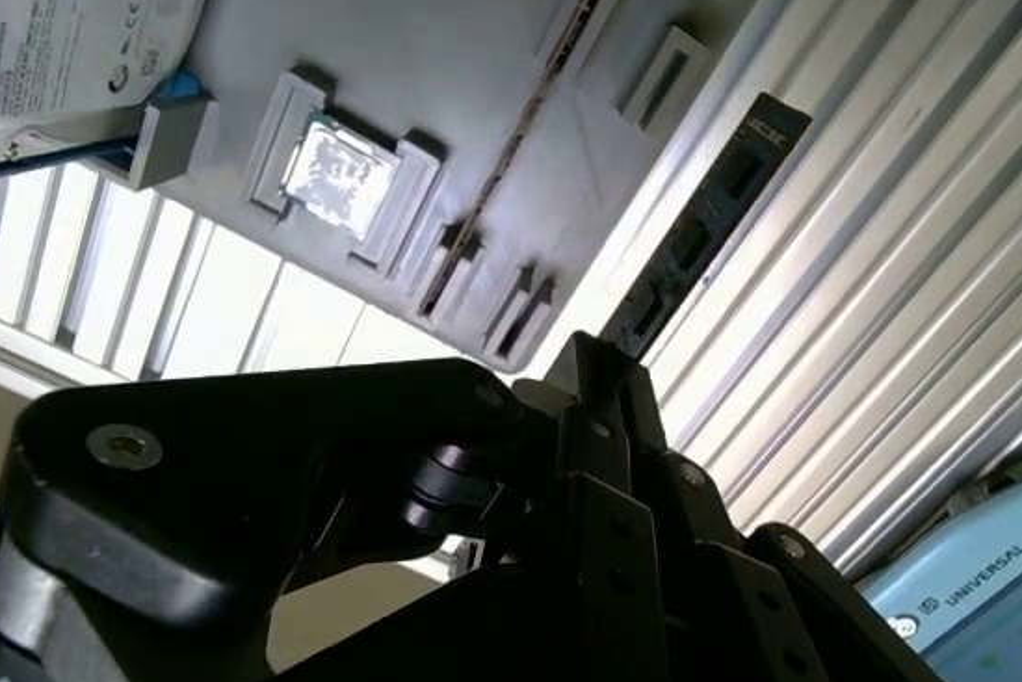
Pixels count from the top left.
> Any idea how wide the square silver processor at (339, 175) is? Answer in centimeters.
3.6 cm.
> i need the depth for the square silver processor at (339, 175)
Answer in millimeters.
282 mm.
